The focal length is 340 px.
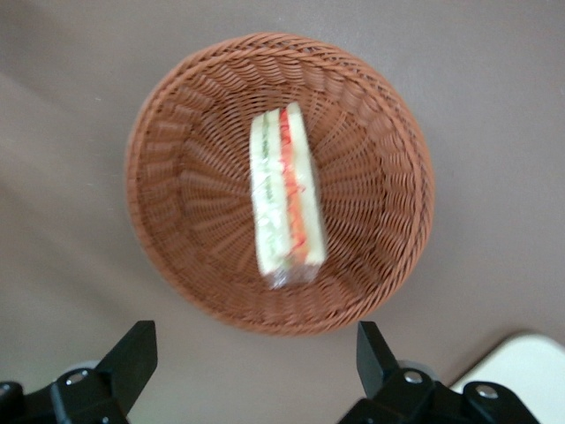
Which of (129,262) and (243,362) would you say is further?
(243,362)

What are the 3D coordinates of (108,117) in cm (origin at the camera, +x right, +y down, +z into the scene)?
(-19.5, -11.0, 37.5)

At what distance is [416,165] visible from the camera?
0.944 ft

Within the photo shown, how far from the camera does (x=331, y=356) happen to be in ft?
1.442

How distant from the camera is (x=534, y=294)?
0.374 metres

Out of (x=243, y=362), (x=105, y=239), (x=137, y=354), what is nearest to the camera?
(x=137, y=354)

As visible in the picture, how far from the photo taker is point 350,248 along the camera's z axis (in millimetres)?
372

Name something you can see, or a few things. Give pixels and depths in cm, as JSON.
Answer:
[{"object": "sandwich", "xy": [284, 199], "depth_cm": 27.3}, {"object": "basket", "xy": [177, 177], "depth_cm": 36.9}]

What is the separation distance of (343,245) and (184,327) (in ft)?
0.805

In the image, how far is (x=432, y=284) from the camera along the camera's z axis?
387 millimetres

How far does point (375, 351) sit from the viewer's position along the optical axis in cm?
12.0

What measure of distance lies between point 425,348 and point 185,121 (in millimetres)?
380

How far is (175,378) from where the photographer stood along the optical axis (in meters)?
0.490

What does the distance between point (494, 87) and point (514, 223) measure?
14.0 cm

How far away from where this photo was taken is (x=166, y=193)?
36.8 cm

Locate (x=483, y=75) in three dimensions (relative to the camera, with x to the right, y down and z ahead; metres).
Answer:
(0.182, -0.129, 0.311)

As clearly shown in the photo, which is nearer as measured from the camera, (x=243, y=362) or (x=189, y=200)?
(x=189, y=200)

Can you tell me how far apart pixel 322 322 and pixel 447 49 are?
28.8cm
